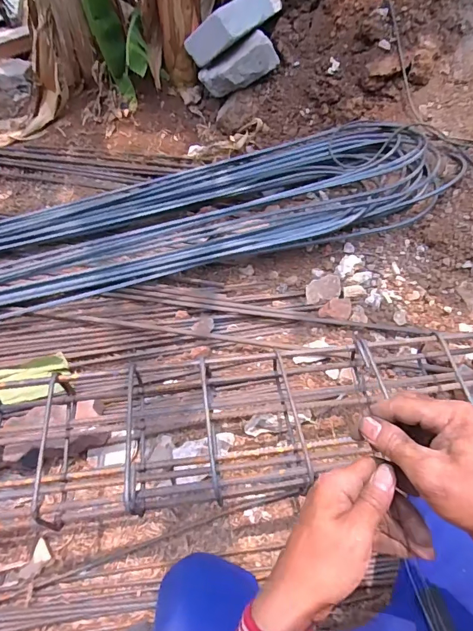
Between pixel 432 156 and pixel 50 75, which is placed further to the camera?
pixel 50 75

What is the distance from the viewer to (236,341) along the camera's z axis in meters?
1.05

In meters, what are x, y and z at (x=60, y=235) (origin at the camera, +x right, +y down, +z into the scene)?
(-0.523, -0.238, 1.232)

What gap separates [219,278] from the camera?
46.80 inches

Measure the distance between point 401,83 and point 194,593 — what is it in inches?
52.86

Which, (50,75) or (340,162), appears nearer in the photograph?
(340,162)

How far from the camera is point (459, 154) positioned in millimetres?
1122

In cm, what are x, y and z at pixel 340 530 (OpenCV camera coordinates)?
(7.4, 15.4, 29.7)

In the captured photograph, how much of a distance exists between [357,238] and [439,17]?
2.158ft

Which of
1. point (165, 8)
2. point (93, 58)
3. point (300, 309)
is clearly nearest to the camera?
point (300, 309)

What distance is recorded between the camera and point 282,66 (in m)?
1.38

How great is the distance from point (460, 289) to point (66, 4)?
152.3cm

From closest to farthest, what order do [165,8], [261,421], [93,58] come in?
[261,421] < [165,8] < [93,58]

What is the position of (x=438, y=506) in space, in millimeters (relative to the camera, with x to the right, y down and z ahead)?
(134, 127, 276)

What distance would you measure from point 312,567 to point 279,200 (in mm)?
1096

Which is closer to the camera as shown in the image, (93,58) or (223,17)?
(223,17)

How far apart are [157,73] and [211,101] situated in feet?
0.75

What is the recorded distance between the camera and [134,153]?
1464 mm

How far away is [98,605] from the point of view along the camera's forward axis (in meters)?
0.75

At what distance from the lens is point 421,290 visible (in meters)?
1.07

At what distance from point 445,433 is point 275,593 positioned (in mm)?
165

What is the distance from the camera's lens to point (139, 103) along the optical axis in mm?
1538

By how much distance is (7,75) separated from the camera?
185.6 cm
